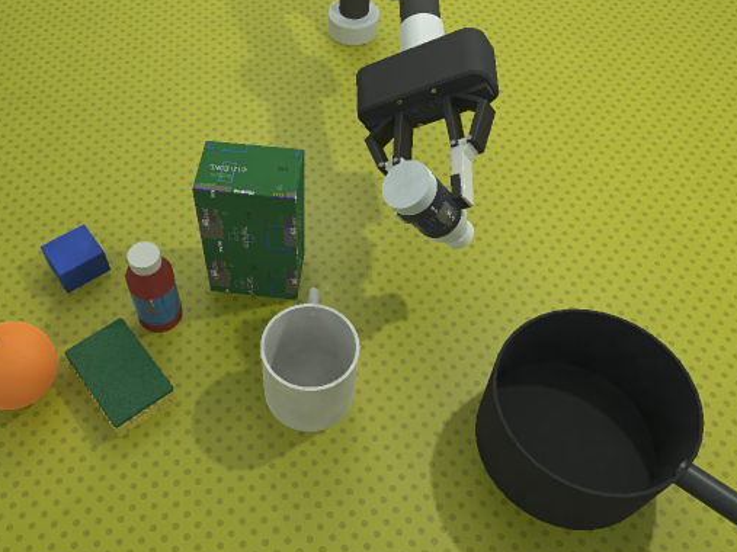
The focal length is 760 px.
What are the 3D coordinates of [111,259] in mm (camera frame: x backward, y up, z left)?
(-814, 18, 282)

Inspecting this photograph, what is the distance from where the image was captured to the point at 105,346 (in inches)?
28.54

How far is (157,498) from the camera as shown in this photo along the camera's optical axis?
673mm

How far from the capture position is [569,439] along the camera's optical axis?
2.405 ft

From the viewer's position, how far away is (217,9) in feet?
3.506

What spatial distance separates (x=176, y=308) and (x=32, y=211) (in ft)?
0.776

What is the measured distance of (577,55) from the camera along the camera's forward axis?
1052 millimetres

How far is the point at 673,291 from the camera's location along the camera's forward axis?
842 millimetres

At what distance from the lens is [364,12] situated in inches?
39.91

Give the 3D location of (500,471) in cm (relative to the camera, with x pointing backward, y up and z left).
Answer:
(-68.1, -16.9, -11.3)

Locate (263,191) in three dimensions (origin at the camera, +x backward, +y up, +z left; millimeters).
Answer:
(-668, 75, 93)

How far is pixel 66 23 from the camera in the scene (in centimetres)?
103.3

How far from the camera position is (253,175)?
0.678 metres
